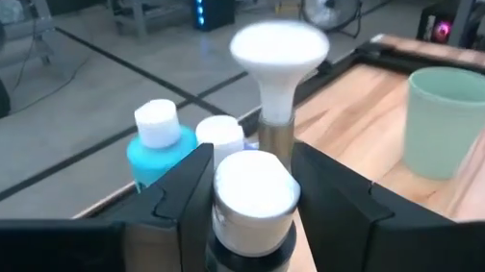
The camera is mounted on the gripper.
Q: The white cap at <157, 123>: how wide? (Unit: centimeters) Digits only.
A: 2.5
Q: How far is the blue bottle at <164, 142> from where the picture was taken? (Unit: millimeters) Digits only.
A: 204
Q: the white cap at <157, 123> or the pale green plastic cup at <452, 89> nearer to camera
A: white cap
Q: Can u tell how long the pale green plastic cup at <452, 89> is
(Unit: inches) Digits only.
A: 4.9
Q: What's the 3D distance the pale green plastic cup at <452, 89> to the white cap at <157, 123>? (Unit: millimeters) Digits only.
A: 329
